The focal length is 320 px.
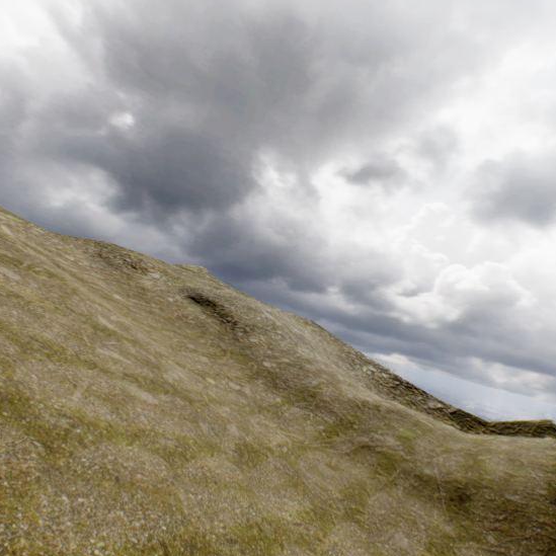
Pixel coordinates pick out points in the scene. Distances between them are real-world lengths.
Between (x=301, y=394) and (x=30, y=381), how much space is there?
51.0 ft

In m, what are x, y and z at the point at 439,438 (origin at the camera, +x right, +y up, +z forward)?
(8.81, -8.79, 18.26)

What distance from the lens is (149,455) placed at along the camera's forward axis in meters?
8.14

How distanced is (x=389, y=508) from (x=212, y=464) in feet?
24.3

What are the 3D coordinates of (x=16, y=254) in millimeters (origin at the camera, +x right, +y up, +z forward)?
(-11256, 984, 13683)

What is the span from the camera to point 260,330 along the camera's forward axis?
29.4 metres

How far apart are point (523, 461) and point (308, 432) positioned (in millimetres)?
9881

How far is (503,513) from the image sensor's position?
42.0 feet

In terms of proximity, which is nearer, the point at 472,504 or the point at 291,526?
the point at 291,526

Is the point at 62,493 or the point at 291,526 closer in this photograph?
the point at 62,493

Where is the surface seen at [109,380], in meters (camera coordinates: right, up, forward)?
(-5.27, -3.21, 10.14)

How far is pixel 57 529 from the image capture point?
5.07 metres

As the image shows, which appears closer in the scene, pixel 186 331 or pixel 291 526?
pixel 291 526

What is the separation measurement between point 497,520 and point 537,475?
357 cm

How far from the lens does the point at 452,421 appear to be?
36.8 meters

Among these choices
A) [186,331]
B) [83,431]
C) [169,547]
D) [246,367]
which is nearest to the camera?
[169,547]

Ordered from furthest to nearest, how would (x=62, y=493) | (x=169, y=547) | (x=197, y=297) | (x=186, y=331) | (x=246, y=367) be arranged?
(x=197, y=297) > (x=186, y=331) > (x=246, y=367) > (x=169, y=547) > (x=62, y=493)

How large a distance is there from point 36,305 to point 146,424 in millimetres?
5789

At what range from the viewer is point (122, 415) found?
889 centimetres

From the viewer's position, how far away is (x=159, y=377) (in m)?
13.0

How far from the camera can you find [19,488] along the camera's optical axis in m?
5.16

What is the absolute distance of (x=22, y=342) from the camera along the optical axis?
27.8 ft

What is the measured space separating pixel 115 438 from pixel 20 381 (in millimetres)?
2447
